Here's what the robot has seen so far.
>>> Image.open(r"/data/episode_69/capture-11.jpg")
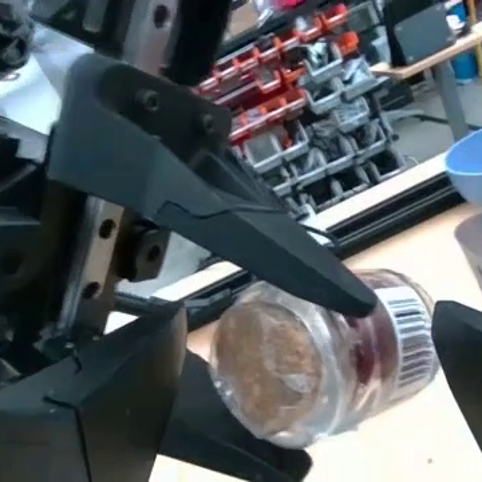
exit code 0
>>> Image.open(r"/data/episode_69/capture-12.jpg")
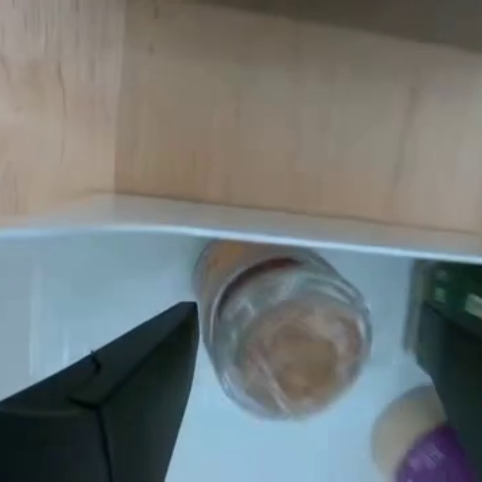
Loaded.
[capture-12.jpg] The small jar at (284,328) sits 0.096 m from the camera.
